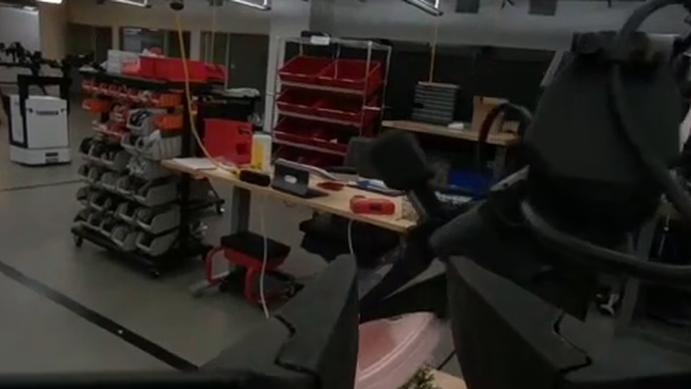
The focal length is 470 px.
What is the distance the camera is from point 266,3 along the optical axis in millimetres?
5854

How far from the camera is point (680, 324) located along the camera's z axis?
96.54 inches

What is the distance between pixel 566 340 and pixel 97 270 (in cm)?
356.3

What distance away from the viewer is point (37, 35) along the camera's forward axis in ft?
19.664

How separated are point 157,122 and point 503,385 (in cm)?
311.6

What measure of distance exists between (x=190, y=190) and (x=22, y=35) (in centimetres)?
442.9

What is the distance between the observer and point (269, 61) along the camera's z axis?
5.902 metres

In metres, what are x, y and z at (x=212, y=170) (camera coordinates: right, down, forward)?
(-0.767, -0.138, 2.747)

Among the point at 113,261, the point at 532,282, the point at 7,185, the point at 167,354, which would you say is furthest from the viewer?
the point at 7,185

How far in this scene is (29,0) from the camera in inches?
233.53

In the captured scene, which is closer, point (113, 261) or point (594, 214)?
point (594, 214)

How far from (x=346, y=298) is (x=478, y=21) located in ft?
19.074

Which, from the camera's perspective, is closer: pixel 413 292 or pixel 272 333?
pixel 272 333

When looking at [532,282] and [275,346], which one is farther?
[532,282]

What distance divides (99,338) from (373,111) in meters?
3.773

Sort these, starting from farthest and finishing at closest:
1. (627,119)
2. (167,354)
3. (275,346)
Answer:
1. (167,354)
2. (627,119)
3. (275,346)

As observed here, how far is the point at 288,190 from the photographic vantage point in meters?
2.404

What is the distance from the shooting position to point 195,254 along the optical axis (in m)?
3.431

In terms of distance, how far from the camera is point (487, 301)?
79 mm

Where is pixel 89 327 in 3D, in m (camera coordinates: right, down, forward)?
(-1.345, 0.699, 2.489)

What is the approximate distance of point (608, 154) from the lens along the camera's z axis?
198mm

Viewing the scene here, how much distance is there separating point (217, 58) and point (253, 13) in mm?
719

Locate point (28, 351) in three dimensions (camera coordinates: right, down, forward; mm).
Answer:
(-1487, 740, 2224)
